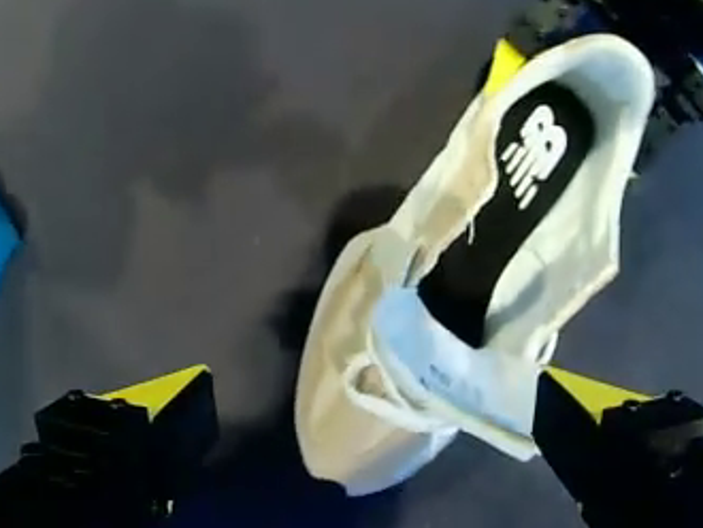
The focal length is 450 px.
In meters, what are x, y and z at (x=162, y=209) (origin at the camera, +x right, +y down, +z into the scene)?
(-0.127, -0.034, 0.284)

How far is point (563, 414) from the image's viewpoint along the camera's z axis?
9.3cm

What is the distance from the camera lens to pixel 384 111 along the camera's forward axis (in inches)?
11.22

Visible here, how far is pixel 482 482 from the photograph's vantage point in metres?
0.282

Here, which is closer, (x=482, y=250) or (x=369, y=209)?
(x=482, y=250)

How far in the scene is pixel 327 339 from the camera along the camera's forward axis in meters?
0.233

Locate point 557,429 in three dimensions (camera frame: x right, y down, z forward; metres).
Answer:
(0.048, 0.041, 0.096)

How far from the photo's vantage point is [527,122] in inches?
9.58

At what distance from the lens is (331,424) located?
0.220 meters

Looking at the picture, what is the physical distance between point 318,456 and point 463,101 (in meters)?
0.241

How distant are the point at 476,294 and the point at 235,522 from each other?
234mm

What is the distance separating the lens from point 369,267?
0.234 meters

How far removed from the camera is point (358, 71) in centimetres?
28.5

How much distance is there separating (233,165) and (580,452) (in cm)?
26.1

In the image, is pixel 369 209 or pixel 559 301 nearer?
pixel 559 301

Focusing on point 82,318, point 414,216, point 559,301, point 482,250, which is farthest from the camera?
point 82,318

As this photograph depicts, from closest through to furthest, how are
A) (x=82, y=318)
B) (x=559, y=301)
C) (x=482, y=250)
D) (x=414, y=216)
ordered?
(x=559, y=301)
(x=414, y=216)
(x=482, y=250)
(x=82, y=318)

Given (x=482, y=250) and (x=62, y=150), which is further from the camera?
(x=62, y=150)

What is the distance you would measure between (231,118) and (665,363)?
370mm

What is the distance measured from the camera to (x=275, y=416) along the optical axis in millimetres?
283

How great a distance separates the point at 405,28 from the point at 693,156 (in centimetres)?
25.8

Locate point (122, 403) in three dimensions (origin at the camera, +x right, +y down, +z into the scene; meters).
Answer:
(-0.048, 0.031, 0.084)

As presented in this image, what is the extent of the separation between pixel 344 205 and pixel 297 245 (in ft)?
0.129
